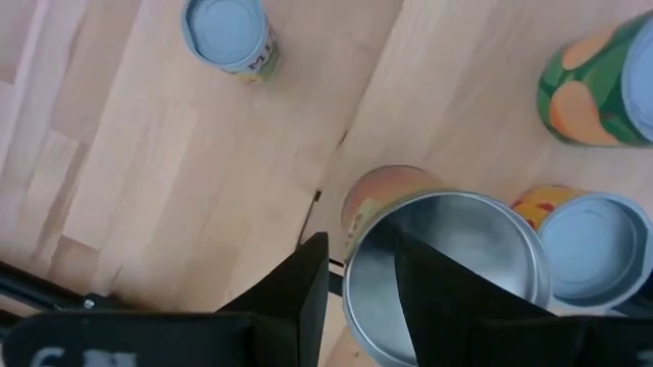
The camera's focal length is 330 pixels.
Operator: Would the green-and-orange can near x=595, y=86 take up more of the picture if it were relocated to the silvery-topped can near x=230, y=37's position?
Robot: no
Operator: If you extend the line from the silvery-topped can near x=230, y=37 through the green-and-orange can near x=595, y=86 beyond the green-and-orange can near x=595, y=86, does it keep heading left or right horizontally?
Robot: right
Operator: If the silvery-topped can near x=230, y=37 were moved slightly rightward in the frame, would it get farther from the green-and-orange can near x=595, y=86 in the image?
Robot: no
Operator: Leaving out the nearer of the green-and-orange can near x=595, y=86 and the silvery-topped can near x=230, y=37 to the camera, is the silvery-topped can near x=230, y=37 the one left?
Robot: yes
